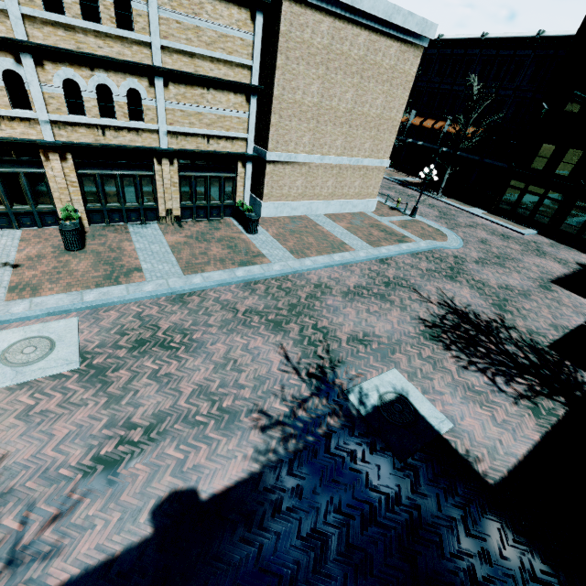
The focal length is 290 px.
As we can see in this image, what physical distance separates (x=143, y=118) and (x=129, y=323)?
28.6 feet

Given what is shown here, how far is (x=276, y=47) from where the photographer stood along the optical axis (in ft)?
42.5

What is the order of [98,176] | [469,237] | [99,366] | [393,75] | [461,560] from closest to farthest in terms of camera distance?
[461,560], [99,366], [98,176], [393,75], [469,237]

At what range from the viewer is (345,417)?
7.24 m

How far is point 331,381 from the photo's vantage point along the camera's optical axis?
26.6ft

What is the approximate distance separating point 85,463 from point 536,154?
3305 centimetres

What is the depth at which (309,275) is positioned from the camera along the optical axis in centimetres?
1271

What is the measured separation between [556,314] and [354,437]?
12.6 metres

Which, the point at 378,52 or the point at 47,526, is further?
the point at 378,52

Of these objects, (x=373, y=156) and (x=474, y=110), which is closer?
(x=373, y=156)

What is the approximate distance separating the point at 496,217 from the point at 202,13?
26570mm

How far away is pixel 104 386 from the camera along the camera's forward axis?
691 cm

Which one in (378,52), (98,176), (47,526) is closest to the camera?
(47,526)

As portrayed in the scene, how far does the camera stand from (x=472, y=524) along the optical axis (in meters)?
5.75

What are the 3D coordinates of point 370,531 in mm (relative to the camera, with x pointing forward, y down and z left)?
(5387, 4385, -1422)

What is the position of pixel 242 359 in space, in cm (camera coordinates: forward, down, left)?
(825, 187, 143)

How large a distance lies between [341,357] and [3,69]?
1400cm

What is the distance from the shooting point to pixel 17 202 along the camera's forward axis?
11469 mm

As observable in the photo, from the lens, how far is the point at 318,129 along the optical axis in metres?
16.0

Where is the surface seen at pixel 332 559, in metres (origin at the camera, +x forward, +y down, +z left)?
(4.97, 4.53, -0.68)

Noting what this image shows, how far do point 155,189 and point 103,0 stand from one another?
6.21 meters

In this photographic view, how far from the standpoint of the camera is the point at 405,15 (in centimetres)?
1469

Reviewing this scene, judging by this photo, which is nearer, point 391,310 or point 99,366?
point 99,366
